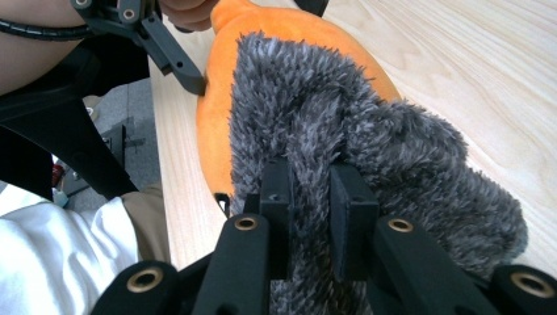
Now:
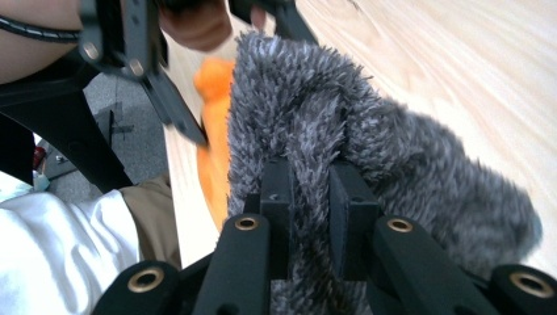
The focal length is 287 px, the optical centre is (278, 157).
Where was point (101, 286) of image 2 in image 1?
[99, 291]
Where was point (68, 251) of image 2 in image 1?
[66, 258]
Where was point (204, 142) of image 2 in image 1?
moved
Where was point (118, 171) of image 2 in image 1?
[125, 181]
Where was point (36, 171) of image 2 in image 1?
[55, 188]
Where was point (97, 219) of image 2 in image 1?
[98, 226]
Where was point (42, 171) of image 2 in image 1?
[61, 188]
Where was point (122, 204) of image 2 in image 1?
[122, 209]
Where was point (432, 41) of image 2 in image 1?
[427, 20]
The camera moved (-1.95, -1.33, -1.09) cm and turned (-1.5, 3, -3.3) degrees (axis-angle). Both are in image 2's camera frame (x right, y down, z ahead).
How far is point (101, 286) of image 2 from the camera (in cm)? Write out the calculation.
In image 1: (99, 291)
Lens distortion: small
With the camera's turn undone = (99, 291) rotated by (1.5, -3, 3.3) degrees = (72, 275)
Disparity in x = 72 - 101 = -29 px
Pixels from centre = 72 - 278 = -206 px
Depth = (focal length · move right - pixels from centre · move ahead) / disparity = (287 · (-1.95) - (-206) · (-1.09)) / (-29) = (-559.65 - 224.54) / (-29) = -784.19 / (-29) = 27.0 cm
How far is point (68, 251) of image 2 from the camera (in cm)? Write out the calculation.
In image 1: (66, 258)
Lens distortion: small
With the camera's turn undone = (66, 258) rotated by (1.5, -3, 3.3) degrees = (38, 241)
Disparity in x = 38 - 68 = -30 px
Pixels from centre = 38 - 278 = -240 px
Depth = (focal length · move right - pixels from centre · move ahead) / disparity = (287 · (-1.95) - (-240) · (-1.09)) / (-30) = (-559.65 - 261.6) / (-30) = -821.25 / (-30) = 27.4 cm
